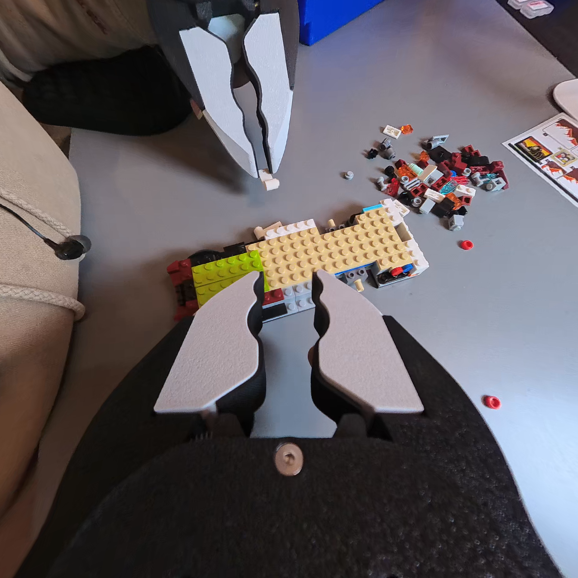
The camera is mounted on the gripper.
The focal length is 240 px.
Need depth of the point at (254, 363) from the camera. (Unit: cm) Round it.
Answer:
I'd estimate 7 centimetres.
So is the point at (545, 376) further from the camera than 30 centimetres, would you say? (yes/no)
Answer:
No
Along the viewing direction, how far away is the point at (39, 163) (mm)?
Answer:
Approximately 179 millimetres.
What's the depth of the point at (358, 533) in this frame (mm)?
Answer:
Somewhere near 40 millimetres.
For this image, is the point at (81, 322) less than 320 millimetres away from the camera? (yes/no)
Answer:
Yes
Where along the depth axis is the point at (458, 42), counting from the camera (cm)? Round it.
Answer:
Maybe 30 centimetres.
